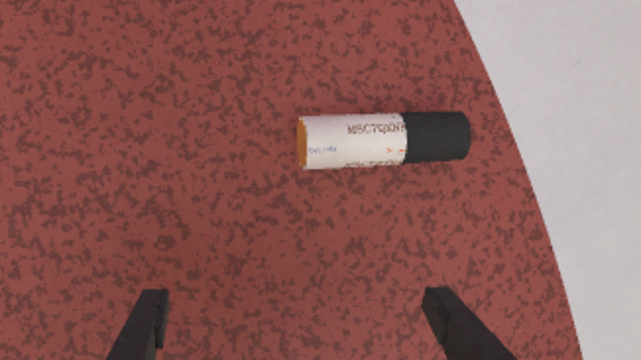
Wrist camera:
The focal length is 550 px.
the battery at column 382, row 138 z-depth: 21.3 centimetres
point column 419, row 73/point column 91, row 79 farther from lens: point column 419, row 73
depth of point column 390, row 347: 22.6 centimetres
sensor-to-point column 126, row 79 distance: 21.3 centimetres
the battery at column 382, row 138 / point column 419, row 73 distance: 4.9 centimetres
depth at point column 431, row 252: 23.4 centimetres
